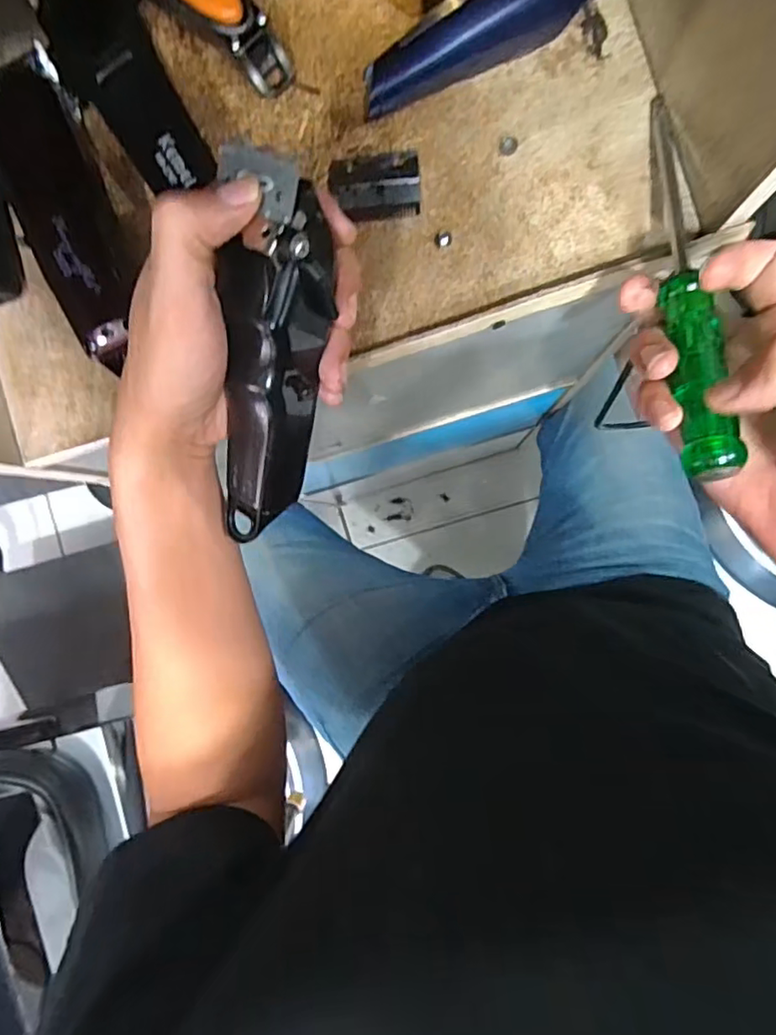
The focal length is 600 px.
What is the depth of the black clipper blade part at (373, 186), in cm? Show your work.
Opposite edges: (328, 186), (420, 186)
Physical span parallel to the image plane ≈ 4.9 cm
Span in the image = 420 - 328 = 92 px
Distance from the camera = focal length · physical span / span in the image = 600 · 4.9 / 92 = 32.0 cm
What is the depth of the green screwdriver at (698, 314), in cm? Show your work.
Opposite edges: (652, 100), (727, 477)
Physical span parallel to the image plane ≈ 17.8 cm
Span in the image = √((727 - 652)² + (477 - 100)²) = 384 px
Distance from the camera = focal length · physical span / span in the image = 600 · 17.8 / 384 = 27.8 cm
